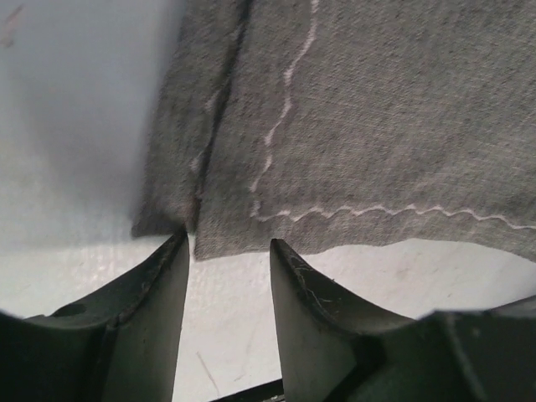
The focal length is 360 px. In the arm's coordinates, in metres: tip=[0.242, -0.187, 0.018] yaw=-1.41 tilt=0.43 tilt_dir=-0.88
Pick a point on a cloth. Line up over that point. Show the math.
Cloth: pixel (368, 123)
Going straight down, the gripper lands at: (224, 239)
Offset right in the picture ≈ 0.063 m
Offset up in the picture ≈ 0.041 m
Picture right, in the arm's axes = (cos(yaw), sin(yaw)) = (cos(-1.41), sin(-1.41)) = (0.160, -0.987)
Picture up, in the arm's axes = (-sin(yaw), cos(yaw)) = (0.987, 0.160)
Move = offset right * picture right + offset up * picture up = 0.063 * (0.160, -0.987) + 0.041 * (0.987, 0.160) = (0.051, -0.056) m
Target = tip + move = (0.242, -0.187) + (0.051, -0.056) = (0.293, -0.243) m
Distance to move = sqrt(0.051^2 + (-0.056)^2) = 0.076 m
Already lined up (within 0.02 m)? 0.076 >= 0.02, so no
